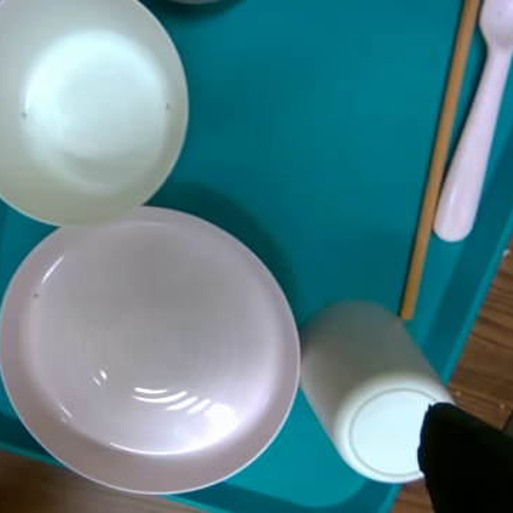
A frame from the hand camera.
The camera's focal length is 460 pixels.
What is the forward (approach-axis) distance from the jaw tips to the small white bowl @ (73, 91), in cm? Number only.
21.3
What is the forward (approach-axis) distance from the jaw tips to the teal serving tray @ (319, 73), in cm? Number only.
20.8
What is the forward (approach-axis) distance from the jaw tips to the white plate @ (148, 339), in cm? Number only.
17.3
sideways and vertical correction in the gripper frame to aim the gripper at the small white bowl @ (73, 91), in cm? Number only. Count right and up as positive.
(-7.5, 4.1)
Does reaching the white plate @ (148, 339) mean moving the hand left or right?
left
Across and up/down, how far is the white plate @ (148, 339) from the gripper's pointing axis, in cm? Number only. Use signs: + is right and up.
(-3.4, -10.6)
